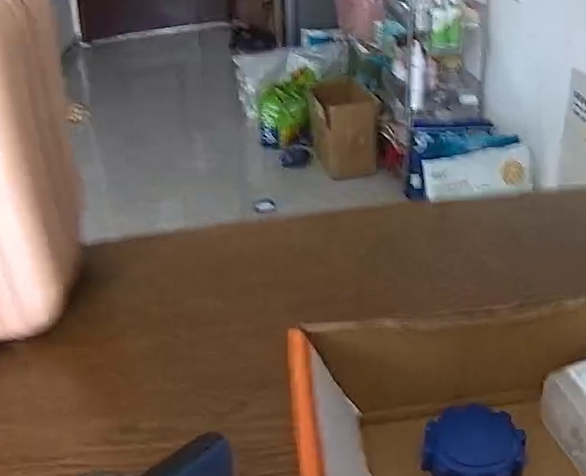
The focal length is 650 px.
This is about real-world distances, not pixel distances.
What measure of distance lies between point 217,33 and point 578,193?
3.962 meters

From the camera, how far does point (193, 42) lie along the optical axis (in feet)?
13.489

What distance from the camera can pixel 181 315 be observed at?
435mm

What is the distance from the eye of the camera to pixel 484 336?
0.311m

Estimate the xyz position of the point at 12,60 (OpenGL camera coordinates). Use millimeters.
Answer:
(-163, 101, -339)

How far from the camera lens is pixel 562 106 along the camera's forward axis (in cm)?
148.1

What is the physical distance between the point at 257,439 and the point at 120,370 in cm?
10.8

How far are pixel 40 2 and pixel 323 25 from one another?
8.399ft

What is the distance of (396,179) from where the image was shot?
7.207 ft

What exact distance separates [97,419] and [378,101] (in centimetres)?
199.2

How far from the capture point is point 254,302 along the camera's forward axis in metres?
0.440

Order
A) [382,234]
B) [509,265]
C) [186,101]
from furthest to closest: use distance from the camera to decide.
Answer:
[186,101], [382,234], [509,265]

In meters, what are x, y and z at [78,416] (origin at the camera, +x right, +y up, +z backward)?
(-0.130, -0.101, -0.360)

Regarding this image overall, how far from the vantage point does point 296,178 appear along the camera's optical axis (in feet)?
7.582

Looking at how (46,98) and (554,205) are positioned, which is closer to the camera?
(46,98)

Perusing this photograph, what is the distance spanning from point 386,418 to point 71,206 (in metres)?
0.265

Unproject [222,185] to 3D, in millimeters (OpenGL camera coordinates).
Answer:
(-253, 188, -2319)

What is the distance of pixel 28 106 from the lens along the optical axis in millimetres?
363

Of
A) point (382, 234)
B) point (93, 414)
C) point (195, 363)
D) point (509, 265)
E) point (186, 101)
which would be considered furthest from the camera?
point (186, 101)

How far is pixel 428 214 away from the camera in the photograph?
20.57 inches

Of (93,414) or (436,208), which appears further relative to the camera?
(436,208)

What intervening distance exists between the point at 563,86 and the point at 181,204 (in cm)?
130.5

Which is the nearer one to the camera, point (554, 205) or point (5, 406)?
point (5, 406)
